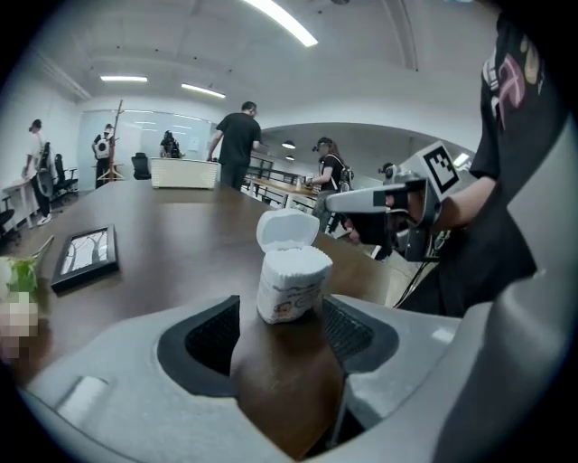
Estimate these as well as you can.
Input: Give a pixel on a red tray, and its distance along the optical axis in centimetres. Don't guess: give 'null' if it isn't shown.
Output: null
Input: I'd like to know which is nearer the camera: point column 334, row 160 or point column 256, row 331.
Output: Point column 256, row 331 is closest.
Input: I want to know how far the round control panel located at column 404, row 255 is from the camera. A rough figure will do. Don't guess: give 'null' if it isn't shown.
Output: null
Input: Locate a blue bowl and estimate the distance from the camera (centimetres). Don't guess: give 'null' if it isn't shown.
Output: null
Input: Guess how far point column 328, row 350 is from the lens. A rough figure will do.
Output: Roughly 11 cm from the viewpoint.
